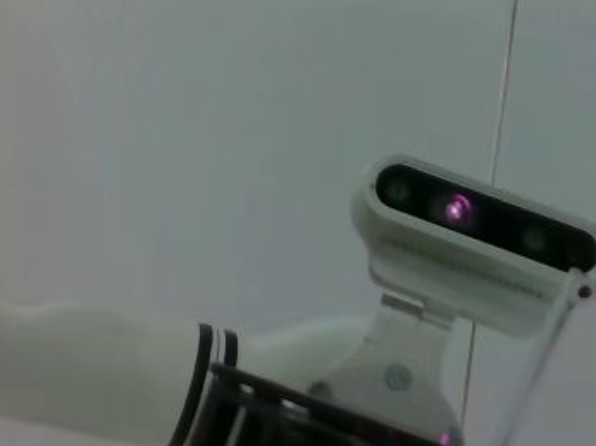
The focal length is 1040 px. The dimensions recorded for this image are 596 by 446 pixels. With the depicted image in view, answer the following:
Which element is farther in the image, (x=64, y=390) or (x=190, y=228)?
(x=190, y=228)

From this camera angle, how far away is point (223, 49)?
2.382ft

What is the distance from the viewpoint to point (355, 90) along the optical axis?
2.343 feet

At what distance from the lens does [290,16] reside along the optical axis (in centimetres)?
72.0

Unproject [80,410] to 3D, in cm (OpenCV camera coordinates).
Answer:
(-8.8, 7.6, 44.4)

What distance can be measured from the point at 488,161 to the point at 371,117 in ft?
0.281

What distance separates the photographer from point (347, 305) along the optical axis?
0.714 meters

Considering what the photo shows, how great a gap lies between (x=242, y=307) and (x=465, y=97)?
0.210 m

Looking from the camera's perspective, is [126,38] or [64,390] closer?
[64,390]

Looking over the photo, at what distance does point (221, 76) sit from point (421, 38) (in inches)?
5.55

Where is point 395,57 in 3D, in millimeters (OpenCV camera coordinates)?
(67, -114, 711)

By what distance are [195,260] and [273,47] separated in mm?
157

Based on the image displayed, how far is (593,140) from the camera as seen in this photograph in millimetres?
694

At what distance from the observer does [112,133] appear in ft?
2.410

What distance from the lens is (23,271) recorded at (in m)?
0.737

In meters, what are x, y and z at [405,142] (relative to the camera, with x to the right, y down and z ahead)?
(0.074, -0.055, 0.710)

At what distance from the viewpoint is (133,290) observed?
2.390ft

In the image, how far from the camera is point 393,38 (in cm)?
71.1

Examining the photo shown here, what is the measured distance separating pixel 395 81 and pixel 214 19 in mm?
133

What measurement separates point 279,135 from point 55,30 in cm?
17.3
